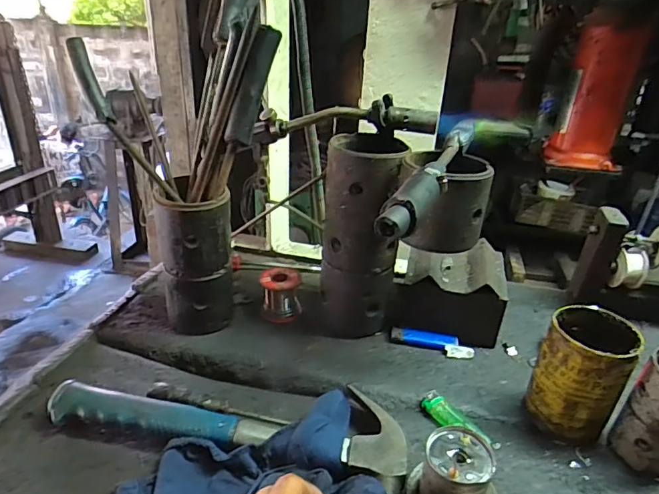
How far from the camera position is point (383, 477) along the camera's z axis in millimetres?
399

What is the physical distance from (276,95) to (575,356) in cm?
46.9

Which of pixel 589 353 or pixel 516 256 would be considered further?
pixel 516 256

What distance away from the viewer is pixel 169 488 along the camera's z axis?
0.397 meters

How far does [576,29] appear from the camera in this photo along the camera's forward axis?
0.891m

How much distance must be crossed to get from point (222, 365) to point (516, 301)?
424mm

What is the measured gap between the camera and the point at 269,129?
60.1cm

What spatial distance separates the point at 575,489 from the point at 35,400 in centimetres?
51.9

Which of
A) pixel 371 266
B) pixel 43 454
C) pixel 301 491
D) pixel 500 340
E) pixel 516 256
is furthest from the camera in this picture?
pixel 516 256

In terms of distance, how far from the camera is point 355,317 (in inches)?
22.92

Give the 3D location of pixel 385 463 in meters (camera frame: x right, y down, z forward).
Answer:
(0.048, 0.188, 0.410)

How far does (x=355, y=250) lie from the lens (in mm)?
535

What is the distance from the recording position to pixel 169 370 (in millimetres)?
532

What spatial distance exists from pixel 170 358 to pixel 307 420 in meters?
0.210

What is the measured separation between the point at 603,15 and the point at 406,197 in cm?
68.3

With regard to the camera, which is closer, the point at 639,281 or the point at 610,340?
the point at 610,340

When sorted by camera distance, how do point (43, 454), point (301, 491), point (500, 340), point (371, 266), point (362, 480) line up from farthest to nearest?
point (500, 340) > point (371, 266) > point (43, 454) > point (362, 480) > point (301, 491)

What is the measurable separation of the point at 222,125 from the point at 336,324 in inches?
10.55

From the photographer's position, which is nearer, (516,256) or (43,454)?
(43,454)

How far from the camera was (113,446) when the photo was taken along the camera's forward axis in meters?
0.447

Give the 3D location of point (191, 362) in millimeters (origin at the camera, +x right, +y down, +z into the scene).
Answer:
(-163, 138, 562)

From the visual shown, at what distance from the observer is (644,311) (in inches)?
25.43

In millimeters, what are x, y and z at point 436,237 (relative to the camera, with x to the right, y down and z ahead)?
(105, -8, 470)
